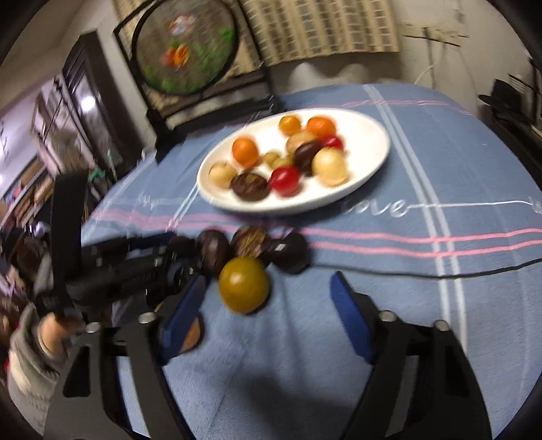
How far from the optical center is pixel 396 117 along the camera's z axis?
268 millimetres

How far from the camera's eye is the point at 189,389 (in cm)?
10.9

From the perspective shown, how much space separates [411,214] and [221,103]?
48.02 inches

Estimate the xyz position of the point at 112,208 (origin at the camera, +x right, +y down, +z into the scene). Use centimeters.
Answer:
(-36.4, -3.0, 38.6)

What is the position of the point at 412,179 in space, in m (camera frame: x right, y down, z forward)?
(0.151, -0.043, 0.178)

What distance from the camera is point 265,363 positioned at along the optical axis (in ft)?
0.377

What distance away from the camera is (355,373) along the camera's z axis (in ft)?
0.305

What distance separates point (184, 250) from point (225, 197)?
0.275ft

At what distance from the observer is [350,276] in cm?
14.2

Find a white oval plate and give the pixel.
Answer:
(369,159)

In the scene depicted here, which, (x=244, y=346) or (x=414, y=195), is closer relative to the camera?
(x=244, y=346)

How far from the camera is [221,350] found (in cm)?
13.0

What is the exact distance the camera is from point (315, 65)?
0.792 m

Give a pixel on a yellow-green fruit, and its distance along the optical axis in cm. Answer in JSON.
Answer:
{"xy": [243, 283], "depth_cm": 13.4}

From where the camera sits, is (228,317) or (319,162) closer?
(228,317)

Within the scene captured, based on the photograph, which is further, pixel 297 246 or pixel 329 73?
pixel 329 73

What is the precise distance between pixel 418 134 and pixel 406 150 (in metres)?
0.054

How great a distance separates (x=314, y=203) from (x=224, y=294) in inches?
4.01

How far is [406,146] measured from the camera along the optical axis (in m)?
0.214
